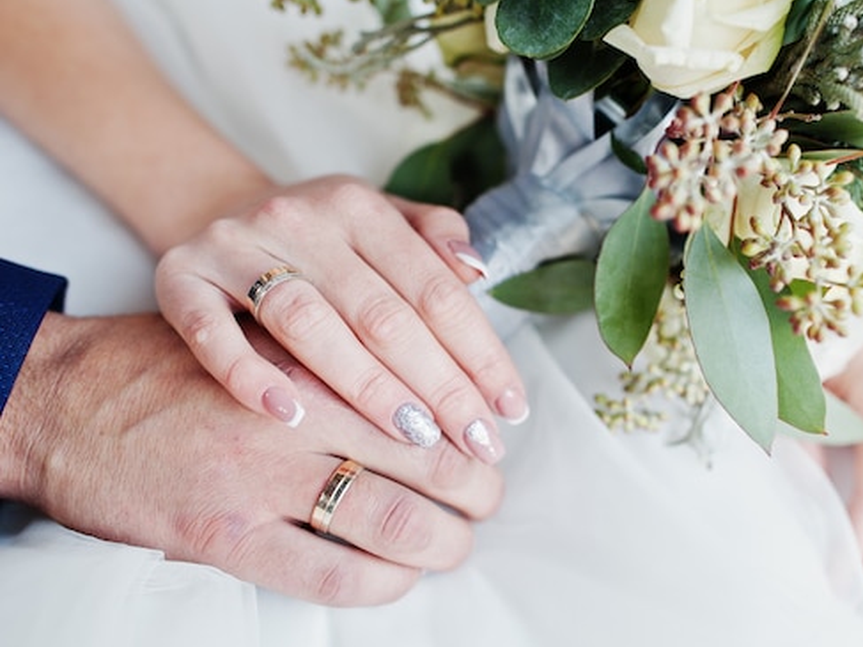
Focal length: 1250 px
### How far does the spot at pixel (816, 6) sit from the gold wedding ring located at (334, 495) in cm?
19.1 centimetres.

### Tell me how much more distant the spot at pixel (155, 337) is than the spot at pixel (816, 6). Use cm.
7.3 centimetres.

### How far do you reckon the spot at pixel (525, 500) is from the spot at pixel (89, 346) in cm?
14.2 centimetres.

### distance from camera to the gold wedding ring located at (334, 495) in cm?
36.5 centimetres.

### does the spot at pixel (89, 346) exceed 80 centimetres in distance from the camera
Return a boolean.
False

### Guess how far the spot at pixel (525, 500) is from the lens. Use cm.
39.7 centimetres.

